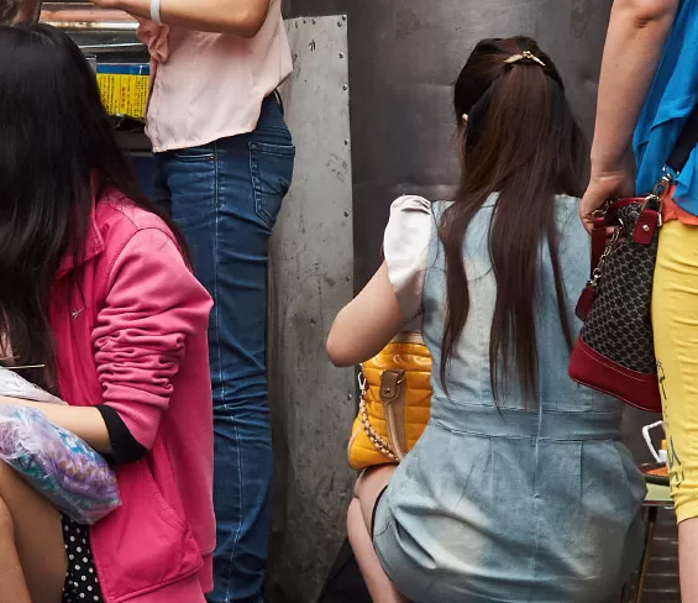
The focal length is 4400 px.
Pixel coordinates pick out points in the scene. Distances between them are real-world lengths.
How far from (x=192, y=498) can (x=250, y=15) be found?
112 centimetres

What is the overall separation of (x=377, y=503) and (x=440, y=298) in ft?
1.76

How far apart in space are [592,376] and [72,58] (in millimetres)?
946

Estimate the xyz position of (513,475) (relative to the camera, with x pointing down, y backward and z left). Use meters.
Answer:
(0.29, -7.30, -0.27)

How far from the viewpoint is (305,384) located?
29.5 feet

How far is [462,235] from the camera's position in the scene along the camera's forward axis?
24.0 feet

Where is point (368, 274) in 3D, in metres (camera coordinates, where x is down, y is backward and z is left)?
(-0.05, -8.96, -0.04)

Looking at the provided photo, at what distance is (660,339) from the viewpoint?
21.6 feet

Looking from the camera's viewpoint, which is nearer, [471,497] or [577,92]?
[471,497]

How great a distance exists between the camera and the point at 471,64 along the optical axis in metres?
7.56

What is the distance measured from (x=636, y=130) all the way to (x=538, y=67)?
2.40 feet

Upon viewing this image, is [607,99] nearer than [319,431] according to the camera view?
Yes

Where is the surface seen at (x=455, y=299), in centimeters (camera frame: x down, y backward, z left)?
(0, -729, -18)

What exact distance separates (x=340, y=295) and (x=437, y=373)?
1.43 metres

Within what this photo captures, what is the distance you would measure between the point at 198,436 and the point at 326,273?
6.61 feet

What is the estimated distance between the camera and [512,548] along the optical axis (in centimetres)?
726

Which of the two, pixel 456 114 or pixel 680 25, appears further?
pixel 456 114

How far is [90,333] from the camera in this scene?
681 centimetres

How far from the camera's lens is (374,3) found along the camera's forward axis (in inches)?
348

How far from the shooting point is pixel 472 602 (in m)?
7.30

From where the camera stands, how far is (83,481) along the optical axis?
6.51 m
